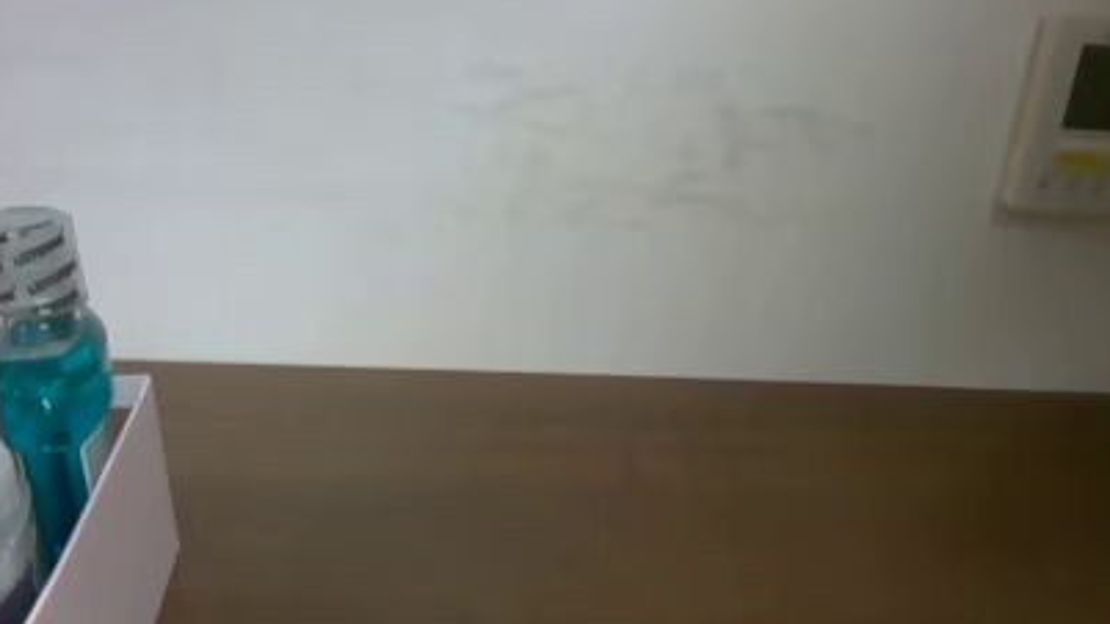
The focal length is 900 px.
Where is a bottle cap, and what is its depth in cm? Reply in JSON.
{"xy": [23, 236], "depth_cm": 30.4}
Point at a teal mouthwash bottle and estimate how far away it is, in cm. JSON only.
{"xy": [48, 365], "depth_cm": 31.3}
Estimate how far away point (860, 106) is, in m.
0.578
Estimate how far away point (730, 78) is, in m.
0.567
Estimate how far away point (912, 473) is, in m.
0.548
